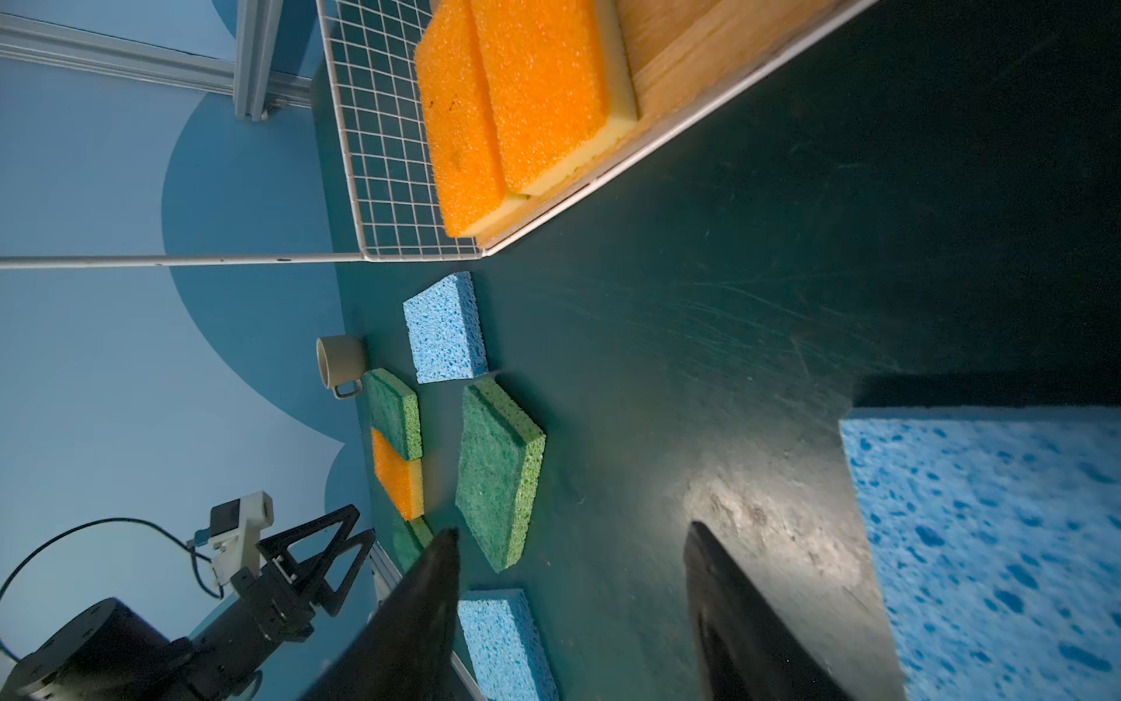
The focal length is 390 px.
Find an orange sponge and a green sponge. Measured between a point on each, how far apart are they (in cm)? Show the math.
Orange sponge: pixel (399, 473), depth ≈ 44.6 cm
Green sponge: pixel (504, 439), depth ≈ 24.9 cm
Difference in the image plane ≈ 17.1 cm
Depth difference = 44.6 - 24.9 = 19.7 cm
Total distance = sqrt(difference in the image plane^2 + depth difference^2) = sqrt(17.1^2 + 19.7^2) = 26.1 cm
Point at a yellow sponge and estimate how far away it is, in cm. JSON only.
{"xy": [550, 45], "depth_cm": 15.7}
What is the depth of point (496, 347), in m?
0.281
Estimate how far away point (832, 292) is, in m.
0.125
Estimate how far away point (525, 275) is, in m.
0.244
